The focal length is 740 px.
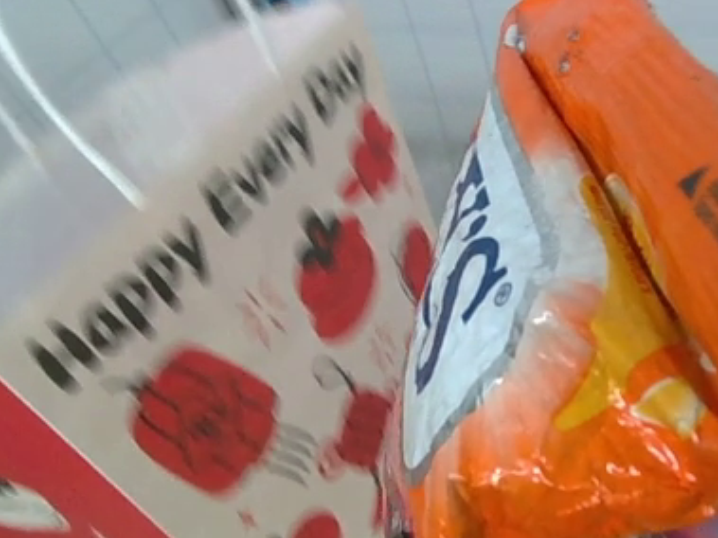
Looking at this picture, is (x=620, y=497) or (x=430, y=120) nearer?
(x=620, y=497)

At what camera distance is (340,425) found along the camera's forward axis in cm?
32.9

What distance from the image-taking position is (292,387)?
30.5 centimetres

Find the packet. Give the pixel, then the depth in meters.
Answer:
(576, 357), 0.069 meters

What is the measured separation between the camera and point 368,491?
1.123ft

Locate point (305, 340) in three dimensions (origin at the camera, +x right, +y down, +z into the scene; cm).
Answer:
(-2.2, 3.0, 31.3)

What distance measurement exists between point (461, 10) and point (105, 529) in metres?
0.530

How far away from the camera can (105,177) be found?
0.364m

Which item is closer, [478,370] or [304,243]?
[478,370]

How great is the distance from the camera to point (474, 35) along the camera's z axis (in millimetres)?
660

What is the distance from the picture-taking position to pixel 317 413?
0.317 m

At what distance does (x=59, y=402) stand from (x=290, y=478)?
108 mm

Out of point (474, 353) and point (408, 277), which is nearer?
point (474, 353)

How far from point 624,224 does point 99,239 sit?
195 millimetres

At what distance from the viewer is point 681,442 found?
0.200 ft

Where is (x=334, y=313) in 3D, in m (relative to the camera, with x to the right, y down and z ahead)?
(-0.010, 0.020, 0.329)

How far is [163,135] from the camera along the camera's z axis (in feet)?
1.214

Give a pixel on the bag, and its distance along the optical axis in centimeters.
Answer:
[179, 338], 25.9 centimeters
